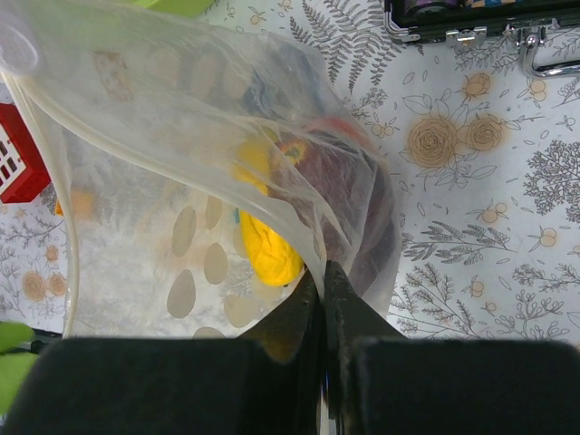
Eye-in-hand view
* **camera depth of pixel (x=18, y=224):** 20.4 inches
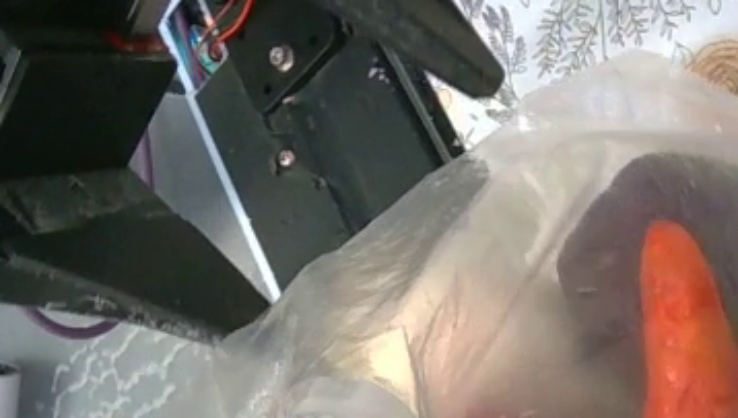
* **camera depth of pixel (x=31, y=262):** 8.7 inches
